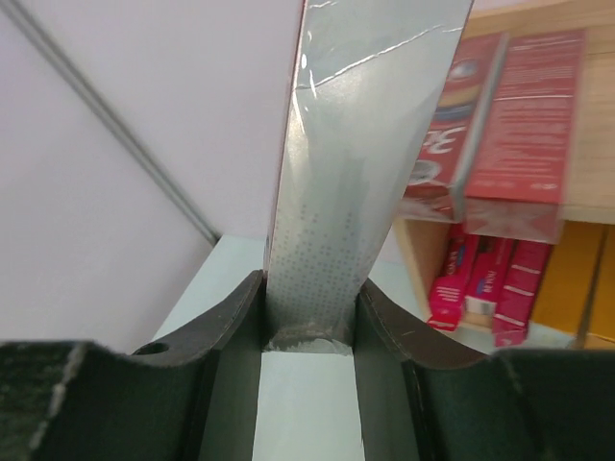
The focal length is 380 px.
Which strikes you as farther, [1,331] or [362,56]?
[1,331]

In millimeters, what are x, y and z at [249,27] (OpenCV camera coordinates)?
(-80, -264, 478)

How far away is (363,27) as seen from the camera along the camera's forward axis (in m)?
0.091

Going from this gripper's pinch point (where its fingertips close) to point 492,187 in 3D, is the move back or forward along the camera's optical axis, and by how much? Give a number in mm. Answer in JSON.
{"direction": "forward", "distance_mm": 84}

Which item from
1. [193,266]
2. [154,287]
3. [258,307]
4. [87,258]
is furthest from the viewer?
[193,266]

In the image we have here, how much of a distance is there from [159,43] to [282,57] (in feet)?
0.715

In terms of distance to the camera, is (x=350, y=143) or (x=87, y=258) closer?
(x=350, y=143)

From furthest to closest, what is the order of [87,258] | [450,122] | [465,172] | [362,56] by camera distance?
[87,258] > [450,122] > [465,172] > [362,56]

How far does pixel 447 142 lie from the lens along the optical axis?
0.902 feet

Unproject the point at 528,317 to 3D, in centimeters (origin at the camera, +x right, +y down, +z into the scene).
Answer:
(22.4, 8.7, 38.4)

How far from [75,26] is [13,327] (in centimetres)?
55.6

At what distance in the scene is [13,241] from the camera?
68.5 cm

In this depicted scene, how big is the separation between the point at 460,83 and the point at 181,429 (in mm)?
333

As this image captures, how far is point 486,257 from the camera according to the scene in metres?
0.443

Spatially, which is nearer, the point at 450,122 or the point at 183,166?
the point at 450,122

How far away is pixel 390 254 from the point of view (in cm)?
77.6

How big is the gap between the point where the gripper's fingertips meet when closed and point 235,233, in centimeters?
90.2

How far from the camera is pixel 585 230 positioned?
1.339ft

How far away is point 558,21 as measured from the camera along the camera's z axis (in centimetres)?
32.4

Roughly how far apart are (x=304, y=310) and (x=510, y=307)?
345mm

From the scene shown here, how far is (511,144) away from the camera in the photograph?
25.0 centimetres

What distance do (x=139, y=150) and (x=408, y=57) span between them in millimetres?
867

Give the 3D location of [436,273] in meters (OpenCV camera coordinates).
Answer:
(0.153, 0.050, 0.461)

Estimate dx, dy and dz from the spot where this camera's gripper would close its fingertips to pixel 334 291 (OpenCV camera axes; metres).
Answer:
(0.009, 0.003, -0.024)

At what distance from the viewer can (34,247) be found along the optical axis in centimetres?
71.3

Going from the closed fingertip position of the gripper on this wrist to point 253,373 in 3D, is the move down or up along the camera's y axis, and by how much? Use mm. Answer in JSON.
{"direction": "down", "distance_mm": 23}

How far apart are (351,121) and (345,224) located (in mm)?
31
